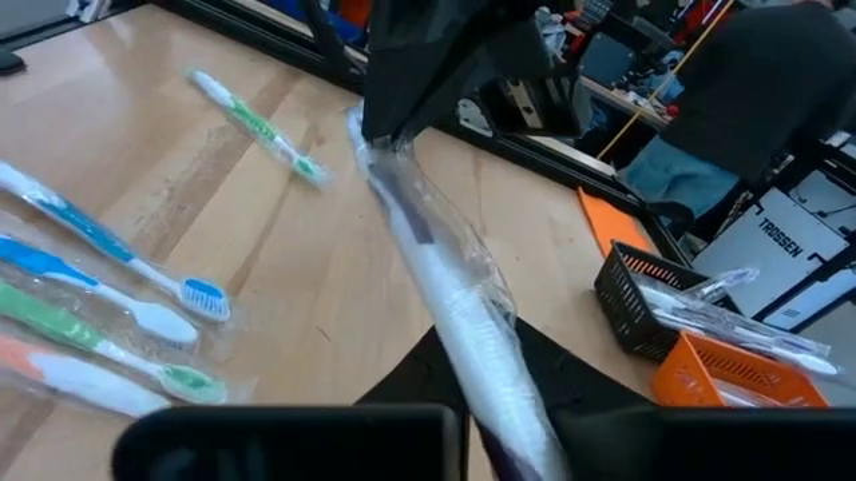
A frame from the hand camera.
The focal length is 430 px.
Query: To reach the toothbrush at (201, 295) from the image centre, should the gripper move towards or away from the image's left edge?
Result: towards
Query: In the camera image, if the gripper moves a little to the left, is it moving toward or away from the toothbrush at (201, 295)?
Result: toward
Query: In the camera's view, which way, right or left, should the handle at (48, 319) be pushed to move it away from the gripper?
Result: left
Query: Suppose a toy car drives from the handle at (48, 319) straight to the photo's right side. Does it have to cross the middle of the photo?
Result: yes
